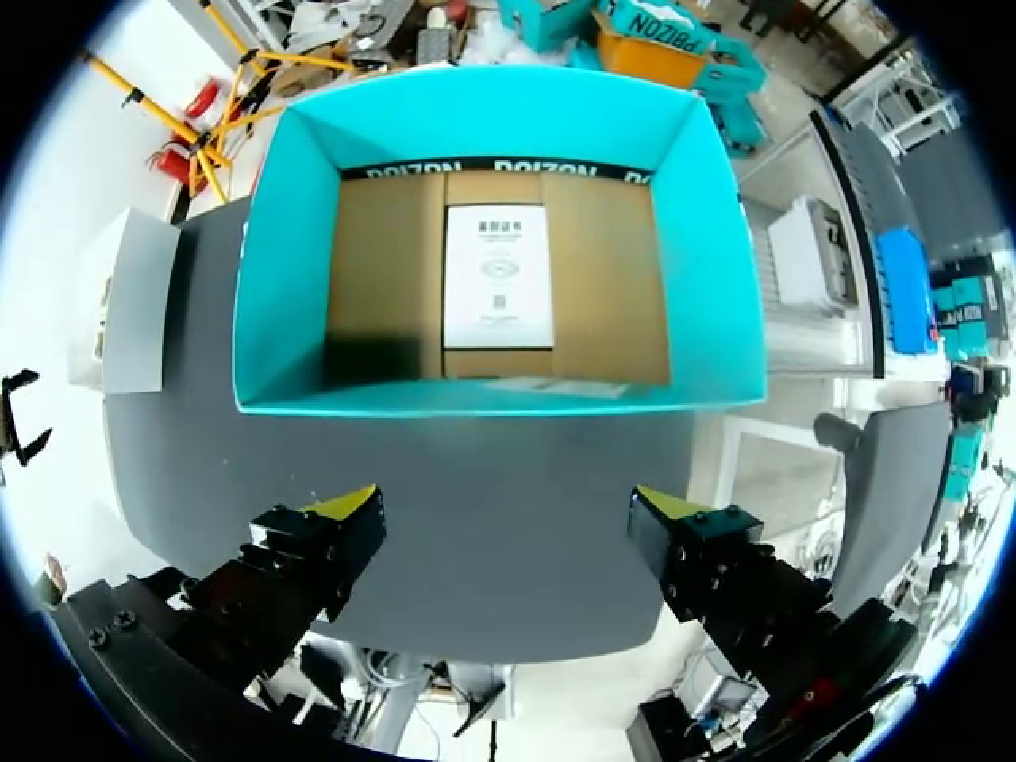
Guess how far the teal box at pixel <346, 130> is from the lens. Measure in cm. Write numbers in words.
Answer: twenty-five centimetres
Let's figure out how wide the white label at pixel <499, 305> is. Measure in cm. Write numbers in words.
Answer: eleven centimetres
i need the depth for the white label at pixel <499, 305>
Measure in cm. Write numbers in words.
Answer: thirty-five centimetres
